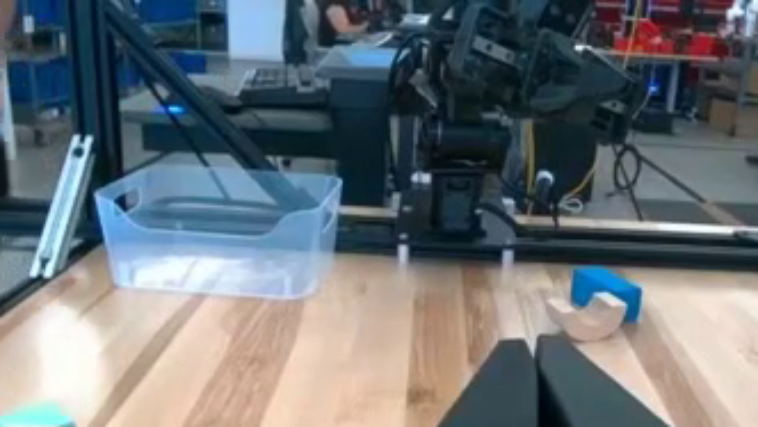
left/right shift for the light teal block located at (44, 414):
left: 9.1 inches
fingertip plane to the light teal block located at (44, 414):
9.3 inches
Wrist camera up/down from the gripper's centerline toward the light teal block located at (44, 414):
down
